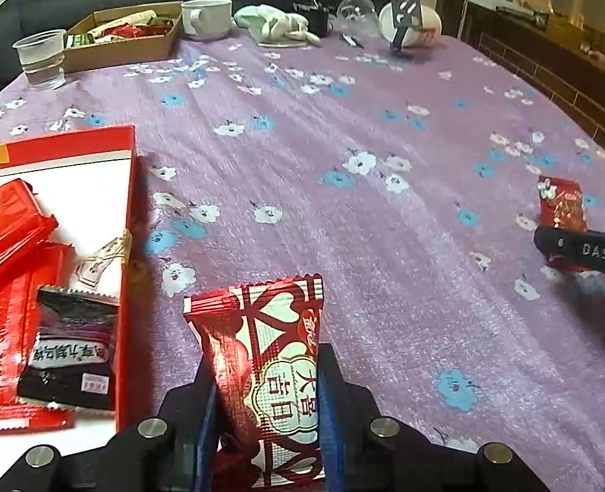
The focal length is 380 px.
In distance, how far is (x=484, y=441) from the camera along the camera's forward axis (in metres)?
0.14

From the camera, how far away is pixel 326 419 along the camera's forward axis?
0.09m

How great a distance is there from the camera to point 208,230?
0.733 feet

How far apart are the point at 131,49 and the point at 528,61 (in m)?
1.23

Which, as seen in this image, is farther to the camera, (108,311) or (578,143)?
(578,143)

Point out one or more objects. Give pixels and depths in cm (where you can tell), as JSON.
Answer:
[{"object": "counter", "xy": [347, 221], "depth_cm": 24.6}, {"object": "red-and-white snack packet", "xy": [271, 383], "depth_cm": 10.4}, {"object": "red tray", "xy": [128, 198]}]

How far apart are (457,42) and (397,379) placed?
807mm

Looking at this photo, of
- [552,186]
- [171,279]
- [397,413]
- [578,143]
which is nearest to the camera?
[397,413]

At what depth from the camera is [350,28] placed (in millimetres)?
636

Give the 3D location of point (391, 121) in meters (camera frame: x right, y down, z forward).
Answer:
(0.092, -0.126, 0.367)

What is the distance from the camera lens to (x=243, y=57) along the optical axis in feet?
1.53

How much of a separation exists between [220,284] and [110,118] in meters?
0.24

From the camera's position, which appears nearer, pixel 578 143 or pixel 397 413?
pixel 397 413

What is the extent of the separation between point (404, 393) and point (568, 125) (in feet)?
1.64

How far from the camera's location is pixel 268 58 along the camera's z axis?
0.46m

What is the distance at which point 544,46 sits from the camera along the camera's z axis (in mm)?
945

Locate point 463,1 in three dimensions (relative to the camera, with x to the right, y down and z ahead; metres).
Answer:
(0.766, -1.118, 1.379)

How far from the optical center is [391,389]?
0.525ft
